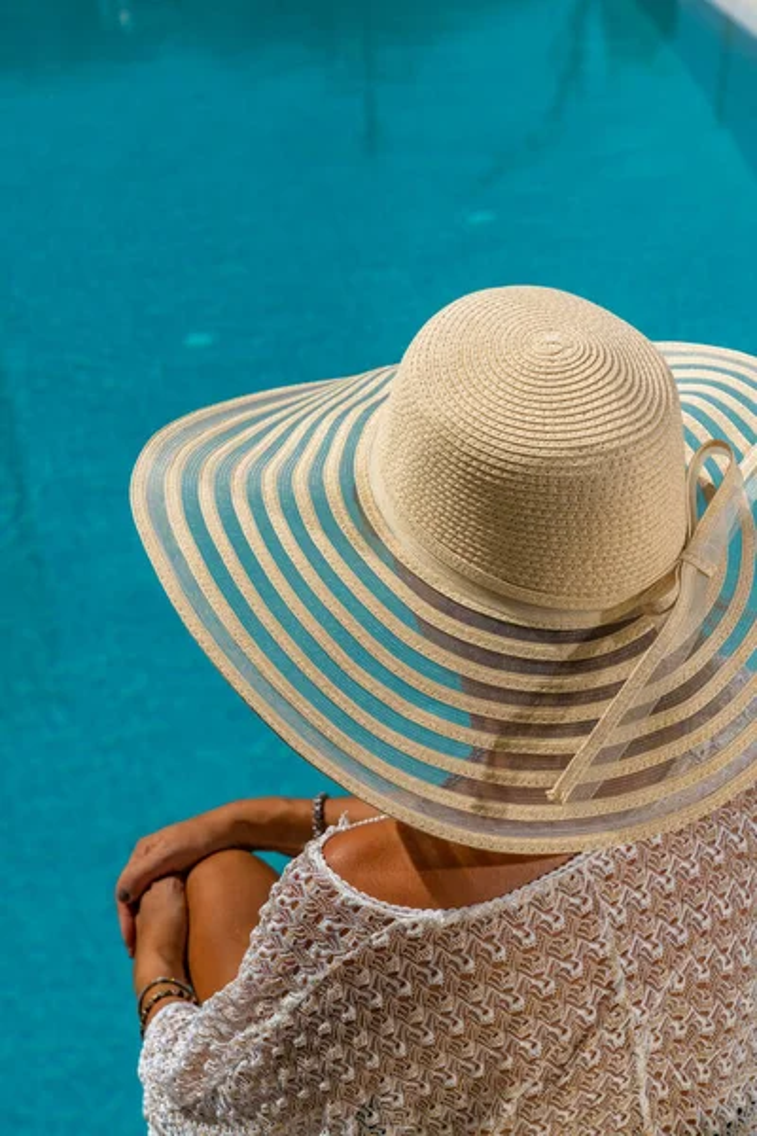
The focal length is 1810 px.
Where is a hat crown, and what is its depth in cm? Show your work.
Position in the image: (538, 447)
Edges: (436, 315), (644, 587)
Apparent size = √((644 − 436)² + (587 − 315)²) = 342 px
Actual size ≈ 20.5 cm
Distance from the camera = focal length × actual size / apparent size = 1810 × 20.5 / 342 = 108.5 cm
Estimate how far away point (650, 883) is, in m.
1.123
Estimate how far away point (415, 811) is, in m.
1.085
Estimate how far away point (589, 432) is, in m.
1.061
